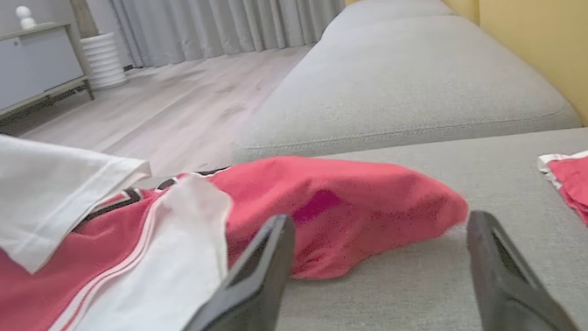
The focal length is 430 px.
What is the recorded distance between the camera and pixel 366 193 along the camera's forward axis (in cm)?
25.4

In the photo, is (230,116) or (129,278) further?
(230,116)

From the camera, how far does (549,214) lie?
272mm

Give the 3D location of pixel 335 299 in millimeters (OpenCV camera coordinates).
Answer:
(24, 78, 248)

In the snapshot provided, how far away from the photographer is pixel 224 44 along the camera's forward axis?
3.843 metres

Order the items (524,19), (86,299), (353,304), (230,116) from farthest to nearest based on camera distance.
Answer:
(230,116)
(524,19)
(86,299)
(353,304)

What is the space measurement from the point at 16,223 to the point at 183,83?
2.882m

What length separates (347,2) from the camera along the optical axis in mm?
2720

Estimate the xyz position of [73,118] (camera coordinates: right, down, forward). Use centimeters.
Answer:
(-121.1, -25.5, 267.4)

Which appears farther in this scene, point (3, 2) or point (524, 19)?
point (3, 2)

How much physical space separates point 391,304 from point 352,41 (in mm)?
1036

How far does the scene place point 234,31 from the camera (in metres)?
3.784

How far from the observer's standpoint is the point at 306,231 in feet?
0.888

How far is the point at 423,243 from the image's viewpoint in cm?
27.4

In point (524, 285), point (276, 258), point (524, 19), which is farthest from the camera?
point (524, 19)

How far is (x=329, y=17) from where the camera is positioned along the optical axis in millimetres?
3570

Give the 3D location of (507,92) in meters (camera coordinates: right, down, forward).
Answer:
(0.321, -0.113, 0.616)

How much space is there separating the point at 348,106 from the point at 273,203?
0.443 meters

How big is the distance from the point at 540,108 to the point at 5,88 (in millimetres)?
2631

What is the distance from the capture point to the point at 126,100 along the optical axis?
9.440 ft

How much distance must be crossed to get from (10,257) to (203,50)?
381.0 centimetres

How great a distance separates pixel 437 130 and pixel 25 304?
49.7 cm

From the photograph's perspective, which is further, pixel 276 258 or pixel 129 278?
pixel 129 278
